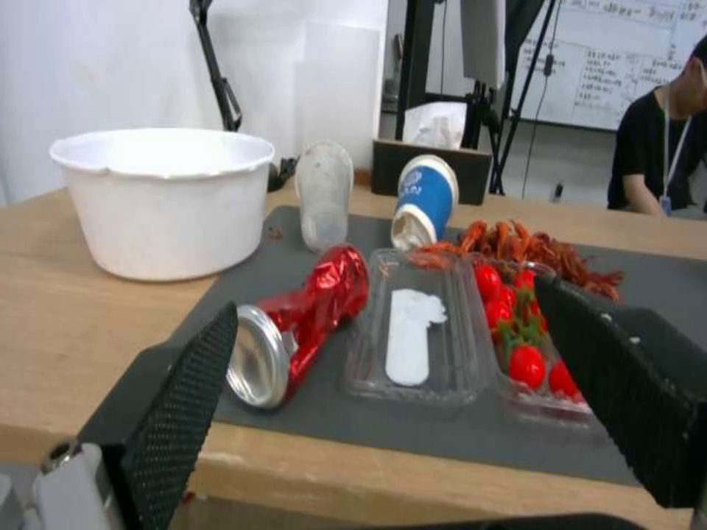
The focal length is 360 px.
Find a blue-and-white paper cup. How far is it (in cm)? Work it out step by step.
Pixel: (428, 188)
Edges: (419, 246), (434, 155)
Apparent size = sqrt((434 - 419)^2 + (246 - 155)^2) = 92 px
Real size ≈ 12.5 cm
Distance from the camera = focal length * real size / apparent size = 360 * 12.5 / 92 = 48.9 cm
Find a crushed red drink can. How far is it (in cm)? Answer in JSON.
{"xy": [283, 330], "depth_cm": 25.1}
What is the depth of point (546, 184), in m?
2.70
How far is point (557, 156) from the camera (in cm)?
262.6
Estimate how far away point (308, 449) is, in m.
0.24
